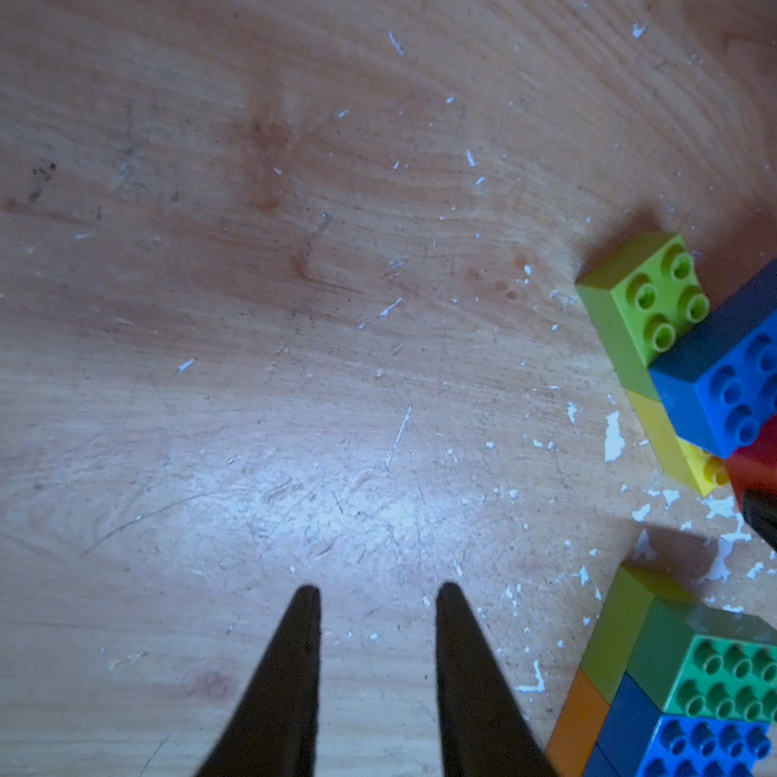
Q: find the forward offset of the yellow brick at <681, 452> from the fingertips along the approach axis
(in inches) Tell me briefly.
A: It's 3.2 inches.
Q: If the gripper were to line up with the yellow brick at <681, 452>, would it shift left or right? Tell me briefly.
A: Right, judging by the image.
